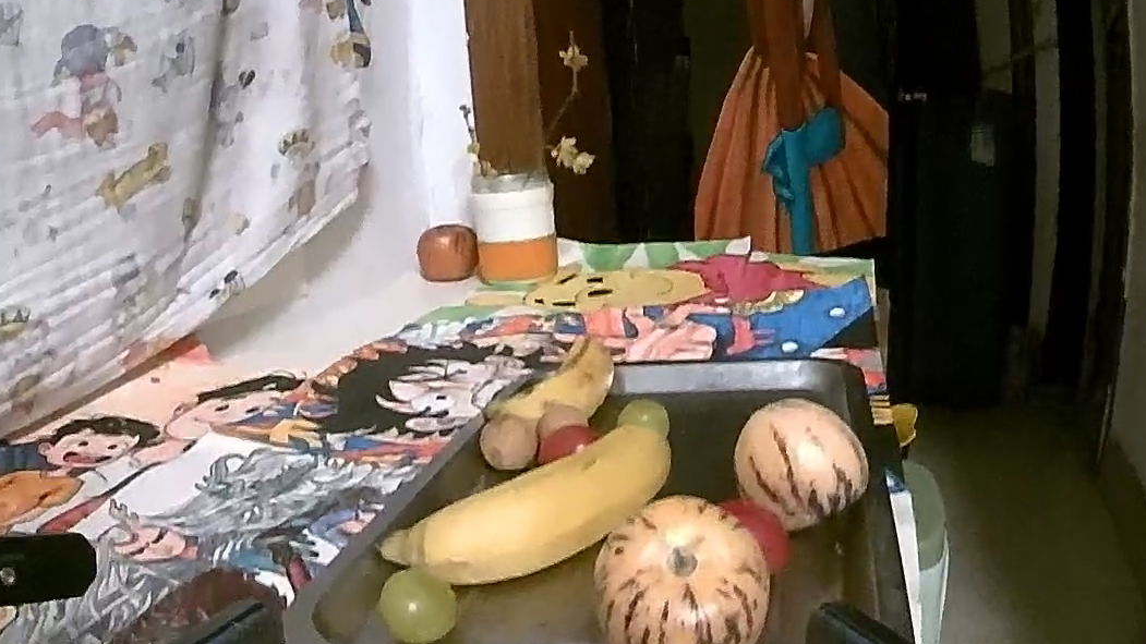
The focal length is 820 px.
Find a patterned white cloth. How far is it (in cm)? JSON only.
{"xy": [14, 47], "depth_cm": 38.2}
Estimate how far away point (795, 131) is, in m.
1.212
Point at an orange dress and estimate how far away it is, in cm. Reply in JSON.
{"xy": [789, 76], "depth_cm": 117.7}
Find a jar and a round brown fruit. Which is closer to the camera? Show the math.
Jar: at (510, 204), depth ≈ 76.1 cm
Round brown fruit: at (801, 465), depth ≈ 28.2 cm
Compare the depths: 28.2 < 76.1
Closer to the camera: round brown fruit
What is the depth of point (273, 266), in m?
0.633
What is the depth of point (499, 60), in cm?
80.3
